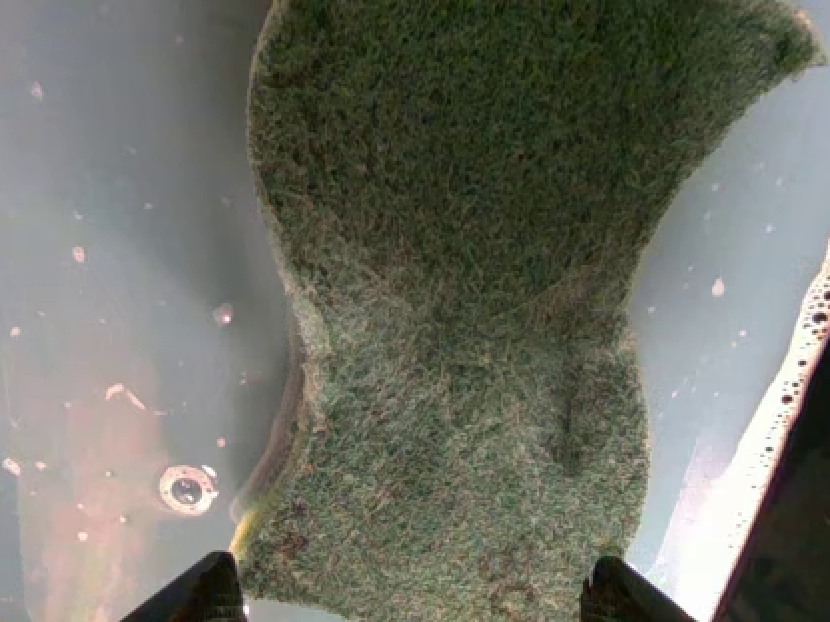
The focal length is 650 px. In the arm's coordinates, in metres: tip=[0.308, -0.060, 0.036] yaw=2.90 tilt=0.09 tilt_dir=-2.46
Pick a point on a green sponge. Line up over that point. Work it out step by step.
Green sponge: at (471, 341)
Spot straight below the gripper: (402, 515)
Gap right in the picture ≈ 0.011 m
Gap up in the picture ≈ 0.031 m
Picture right, in the arm's axes = (cos(yaw), sin(yaw)) = (cos(2.90), sin(2.90)) = (-0.971, 0.239)
Picture up, in the arm's axes = (-sin(yaw), cos(yaw)) = (-0.239, -0.971)
Move = gap right × picture right + gap up × picture up = 0.011 × (-0.971, 0.239) + 0.031 × (-0.239, -0.971) = (-0.018, -0.027) m
Goal = tip + move = (0.308, -0.060) + (-0.018, -0.027) = (0.290, -0.087) m
Length of the move = √((-0.018)² + (-0.027)²) = 0.032 m
Lined up to begin with (within 0.02 m)? 0.032 ≥ 0.02, so no
